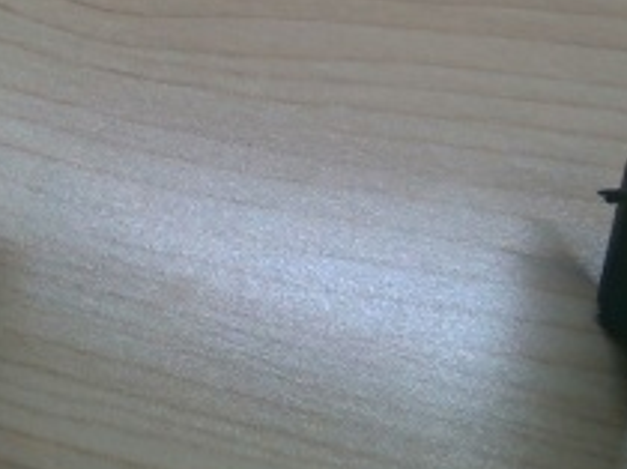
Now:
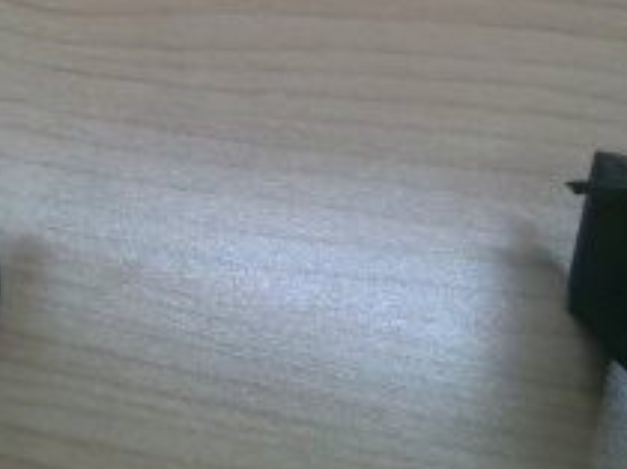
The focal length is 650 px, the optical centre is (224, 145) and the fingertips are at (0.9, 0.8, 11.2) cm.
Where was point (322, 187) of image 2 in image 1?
[388, 208]
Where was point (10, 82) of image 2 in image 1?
[63, 83]
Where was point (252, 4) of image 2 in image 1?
[314, 11]
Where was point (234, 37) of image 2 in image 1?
[295, 45]
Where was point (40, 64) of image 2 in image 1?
[94, 65]
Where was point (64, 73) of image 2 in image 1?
[119, 76]
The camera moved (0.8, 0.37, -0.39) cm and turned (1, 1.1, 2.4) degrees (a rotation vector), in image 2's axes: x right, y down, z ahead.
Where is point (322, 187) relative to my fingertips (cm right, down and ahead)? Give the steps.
In image 1: (388, 208)
Lens distortion: small
With the camera's turn undone = (388, 208) rotated by (-1, -1.1, -2.4) degrees = (378, 212)
Disparity in x = 378 - 322 = 56 px
Pixels from centre = 378 - 224 = 154 px
Depth = (focal length * move right - pixels from centre * move ahead) / disparity = (650 * 0.8 - 154 * (-0.39)) / 56 = (520 - (-60.06)) / 56 = 580.06 / 56 = 10.4 cm
Right of the camera = (x - centre x) * depth / focal length = (322 - 224) * 10.4 / 650 = 1.6 cm
Down from the camera = (y - centre y) * depth / focal length = (187 - 145) * 10.4 / 650 = 0.7 cm
From the fingertips = (right, down, depth) - fingertips = (1.6, 0.7, 10.4) - (0.9, 0.8, 11.2) = (0.7, -0.1, -0.8) cm
Between the fingers? yes
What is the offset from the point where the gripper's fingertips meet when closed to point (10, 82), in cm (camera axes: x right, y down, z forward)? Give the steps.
In image 1: (63, 83)
Lens distortion: small
With the camera's turn undone = (63, 83) rotated by (-1, -1.1, -2.4) degrees = (48, 101)
Disparity in x = 48 - 10 = 38 px
Pixels from centre = 48 - 224 = -176 px
Depth = (focal length * move right - pixels from centre * move ahead) / disparity = (650 * 0.8 - (-176) * (-0.39)) / 38 = (520 - 68.64) / 38 = 451.36 / 38 = 11.9 cm
Right of the camera = (x - centre x) * depth / focal length = (10 - 224) * 11.9 / 650 = -3.9 cm
Down from the camera = (y - centre y) * depth / focal length = (82 - 145) * 11.9 / 650 = -1.2 cm
From the fingertips = (right, down, depth) - fingertips = (-3.9, -1.2, 11.9) - (0.9, 0.8, 11.2) = (-4.8, -2.0, 0.7) cm
Between the fingers? maybe
